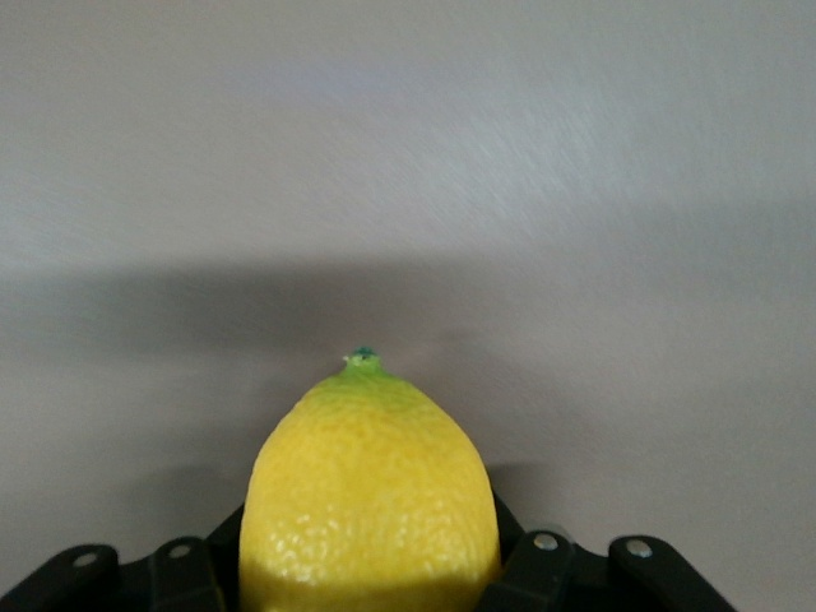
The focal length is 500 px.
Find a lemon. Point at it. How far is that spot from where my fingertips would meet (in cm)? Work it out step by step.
Where the fingertips would meet: at (378, 487), depth ≈ 16.4 cm
Lemon: at (370, 510), depth ≈ 9.5 cm
Forward = object depth − fingertip depth = 9.5 − 16.4 = -6.9 cm
Right of the fingertips ≈ 0.3 cm
Down from the fingertips ≈ -2.0 cm
Straight-line distance = √(forward² + right² + down²) = √((-6.9)² + 0.3² + (-2.0)²) = 7.2 cm
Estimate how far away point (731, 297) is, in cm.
16.0
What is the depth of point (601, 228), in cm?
15.6
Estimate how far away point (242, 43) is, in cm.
14.7
